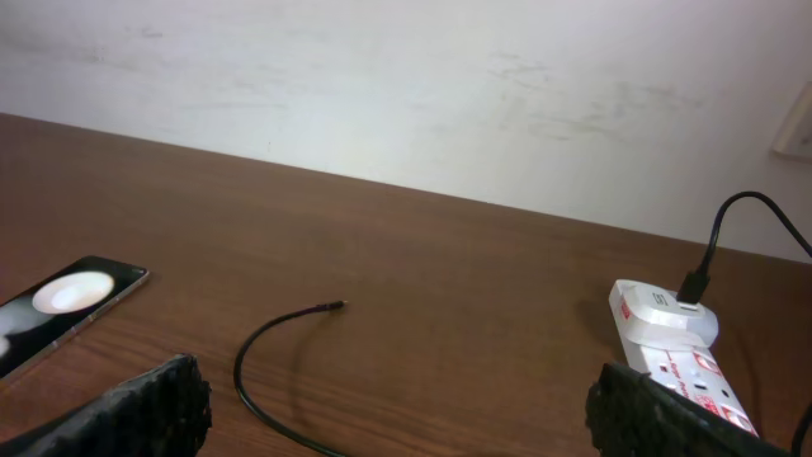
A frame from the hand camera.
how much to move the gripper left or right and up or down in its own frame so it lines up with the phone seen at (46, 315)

Left 28.4 cm; down 12.7 cm.

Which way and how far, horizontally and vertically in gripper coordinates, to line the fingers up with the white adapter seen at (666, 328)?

Right 20.9 cm; down 13.7 cm.

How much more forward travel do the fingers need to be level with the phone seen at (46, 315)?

About 19.1 cm.

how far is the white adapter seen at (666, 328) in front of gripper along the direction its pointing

About 19.3 cm.

